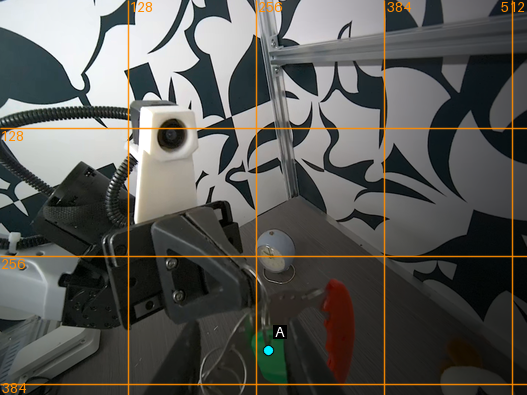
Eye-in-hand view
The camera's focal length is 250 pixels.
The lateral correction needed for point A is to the right.
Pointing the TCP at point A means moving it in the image down.
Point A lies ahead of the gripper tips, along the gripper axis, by 0.01 m.
